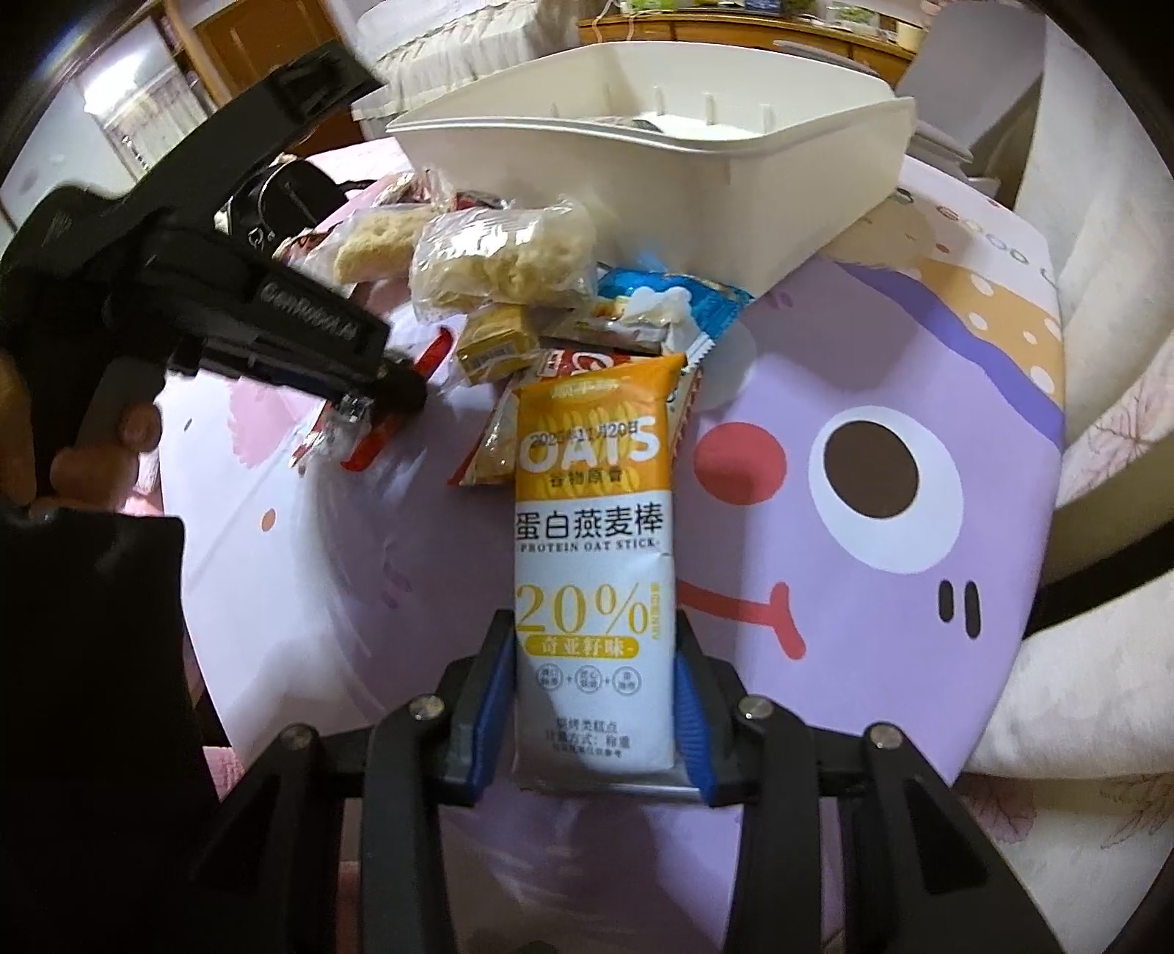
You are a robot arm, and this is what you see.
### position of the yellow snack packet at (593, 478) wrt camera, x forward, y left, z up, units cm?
(11.2, -0.1, 0.7)

